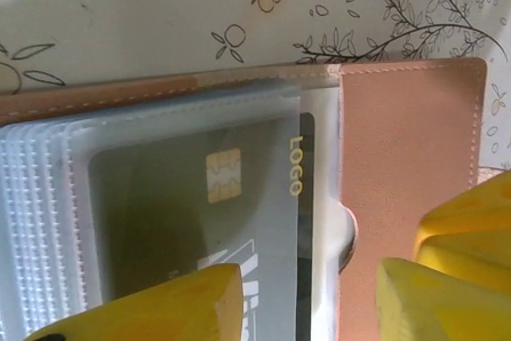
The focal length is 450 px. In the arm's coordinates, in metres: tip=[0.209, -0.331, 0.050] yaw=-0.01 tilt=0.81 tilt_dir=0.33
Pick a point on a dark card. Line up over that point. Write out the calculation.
Dark card: pixel (200, 188)
Going straight down, the gripper lands at: (256, 253)
Gap right in the image ~ -0.013 m
Gap up in the image ~ 0.020 m
Image right, in the arm's axes = (cos(yaw), sin(yaw)) = (cos(-0.01), sin(-0.01)) = (1.000, -0.010)
Image up, in the arm's axes = (-sin(yaw), cos(yaw)) = (0.010, 1.000)
Move = gap right * image right + gap up * image up = -0.013 * (1.000, -0.010) + 0.020 * (0.010, 1.000) = (-0.013, 0.020) m
New position = tip + move = (0.209, -0.331) + (-0.013, 0.020) = (0.196, -0.311) m
Distance to move = sqrt((-0.013)**2 + 0.020**2) = 0.024 m
Lined up to begin with (within 0.02 m)? 0.024 >= 0.02, so no
